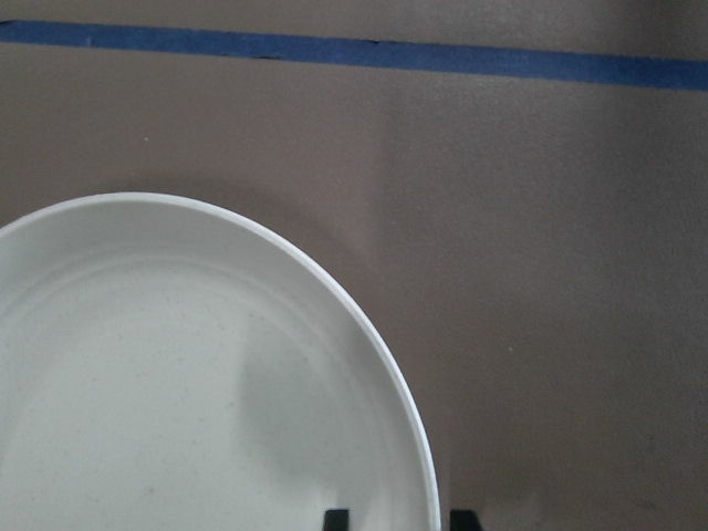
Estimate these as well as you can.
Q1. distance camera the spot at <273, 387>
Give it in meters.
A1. Around 0.178 meters.

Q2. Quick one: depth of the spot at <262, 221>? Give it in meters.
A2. Around 0.189 meters.

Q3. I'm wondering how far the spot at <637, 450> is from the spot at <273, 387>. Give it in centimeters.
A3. Around 12.0 centimeters.

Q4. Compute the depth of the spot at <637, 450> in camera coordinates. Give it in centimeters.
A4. Around 16.2 centimeters.

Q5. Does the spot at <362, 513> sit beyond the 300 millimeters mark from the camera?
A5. Nope.

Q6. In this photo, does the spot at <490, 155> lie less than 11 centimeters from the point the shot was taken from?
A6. Nope.

